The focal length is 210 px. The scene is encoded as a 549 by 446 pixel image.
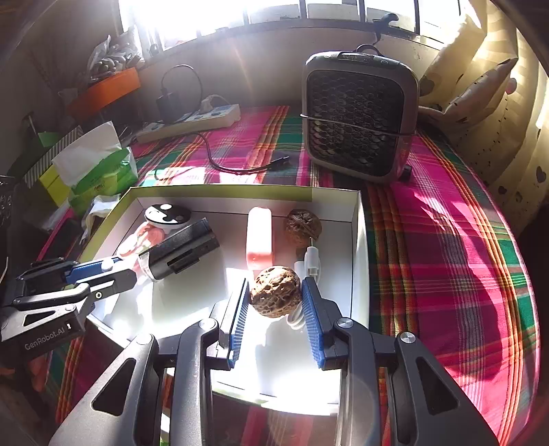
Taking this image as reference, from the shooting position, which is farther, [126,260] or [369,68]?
[126,260]

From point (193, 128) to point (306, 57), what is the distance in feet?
1.008

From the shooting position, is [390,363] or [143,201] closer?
[390,363]

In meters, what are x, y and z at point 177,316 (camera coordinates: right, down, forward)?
(-0.071, 0.064, 0.138)

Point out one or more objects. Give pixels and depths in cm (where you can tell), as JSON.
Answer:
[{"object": "grey fan heater", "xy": [360, 116], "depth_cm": 16.0}, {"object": "brown walnut", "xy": [275, 298], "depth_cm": 10.8}, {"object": "white cable plug", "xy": [312, 262]}, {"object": "pink bar", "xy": [259, 236], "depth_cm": 14.9}]

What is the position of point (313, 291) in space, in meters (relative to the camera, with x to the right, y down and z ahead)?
(0.021, 0.031, 0.103)

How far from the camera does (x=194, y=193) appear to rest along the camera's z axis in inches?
7.44

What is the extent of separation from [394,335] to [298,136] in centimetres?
29.0

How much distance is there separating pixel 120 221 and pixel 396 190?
12.06 inches

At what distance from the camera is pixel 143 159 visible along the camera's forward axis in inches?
13.29

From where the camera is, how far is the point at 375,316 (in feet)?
0.404

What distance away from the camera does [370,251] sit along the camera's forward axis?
0.516ft

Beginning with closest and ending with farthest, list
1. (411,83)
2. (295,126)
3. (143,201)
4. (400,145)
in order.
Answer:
(411,83), (400,145), (143,201), (295,126)

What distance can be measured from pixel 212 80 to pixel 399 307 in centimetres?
60.1

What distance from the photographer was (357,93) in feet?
0.479

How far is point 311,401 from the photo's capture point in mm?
92

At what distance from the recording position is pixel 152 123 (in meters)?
0.425

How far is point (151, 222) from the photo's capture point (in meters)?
0.174
